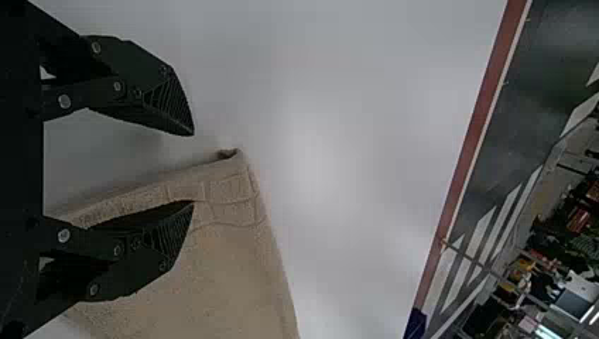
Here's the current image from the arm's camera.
Q1. How far from the camera would you say point <331, 43> is? I need it in m. Return JSON.
A1. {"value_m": 0.259}

Q2. Point <413, 19> — depth? I need it in m. Return JSON.
A2. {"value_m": 0.312}

Q3. Depth reading at point <72, 143>? I need it in m. Return JSON.
A3. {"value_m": 0.174}

Q4. Point <397, 161> is how far from the camera? I need it in m. Return JSON.
A4. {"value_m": 0.416}

Q5. From where this photo was taken, how far away is point <505, 271>? I need it in m. Return JSON.
A5. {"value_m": 7.355}

Q6. Which is closer to the camera if you compare point <146, 198> and point <531, 205>? Return JSON.
A6. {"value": "point <146, 198>"}

Q7. Could you tell me how far apart point <505, 271> and point <146, 198> really are? I need it in m. Return JSON.
A7. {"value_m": 9.124}

